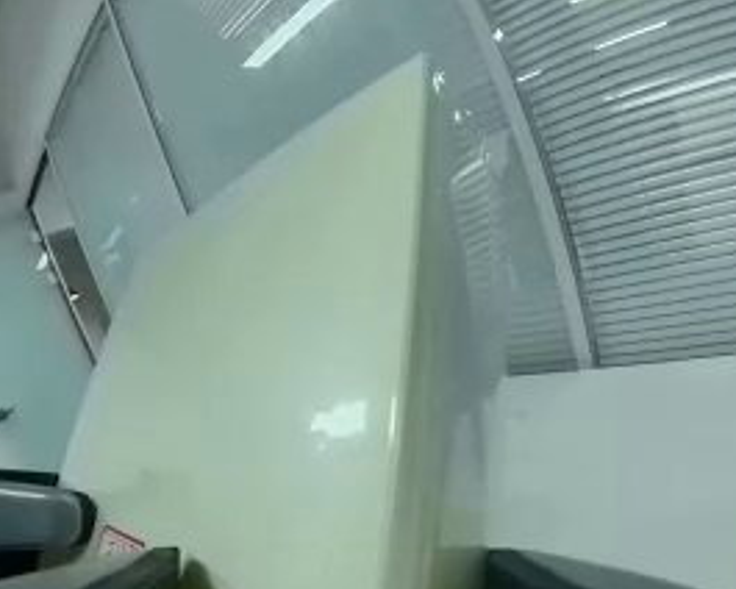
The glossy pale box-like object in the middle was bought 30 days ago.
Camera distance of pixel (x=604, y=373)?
69.6 cm.
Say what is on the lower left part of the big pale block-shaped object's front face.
A small label with a red border is on it.
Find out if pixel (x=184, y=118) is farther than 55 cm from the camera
Yes.
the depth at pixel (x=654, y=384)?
59.7 cm.
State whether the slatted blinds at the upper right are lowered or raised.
lowered
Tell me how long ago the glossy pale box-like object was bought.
30 days ago
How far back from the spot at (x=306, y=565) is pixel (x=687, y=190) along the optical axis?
54.5 cm.
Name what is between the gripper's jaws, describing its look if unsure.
a glossy, pale yellowish-green box-like object
